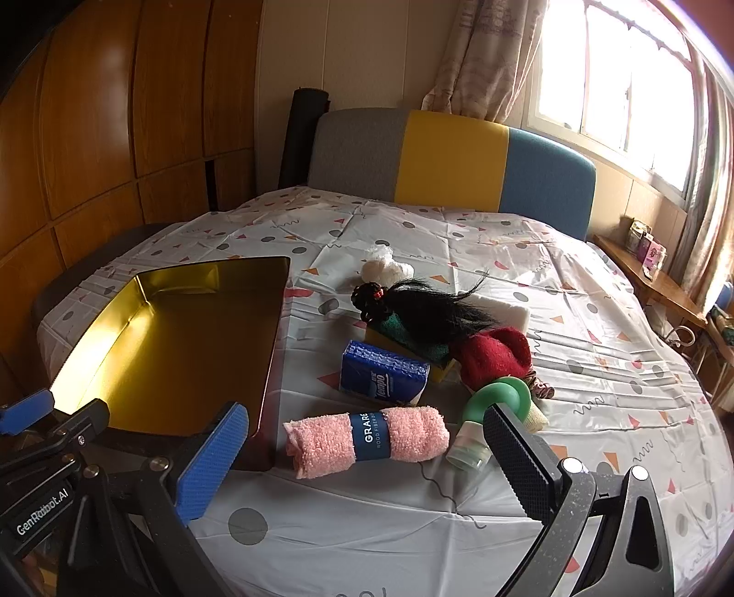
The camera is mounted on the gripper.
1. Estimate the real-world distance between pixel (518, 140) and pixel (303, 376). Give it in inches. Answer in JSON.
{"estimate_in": 41.3}
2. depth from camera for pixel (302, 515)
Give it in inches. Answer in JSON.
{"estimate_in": 6.7}
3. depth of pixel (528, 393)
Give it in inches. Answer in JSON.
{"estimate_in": 8.3}
